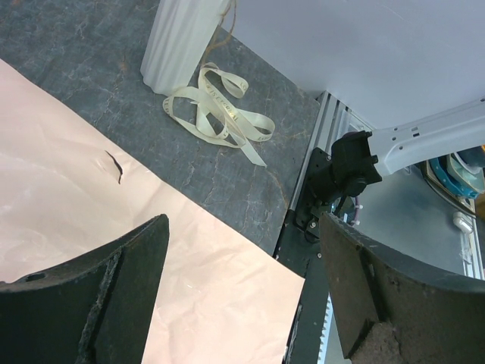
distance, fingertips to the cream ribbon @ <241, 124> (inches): 17
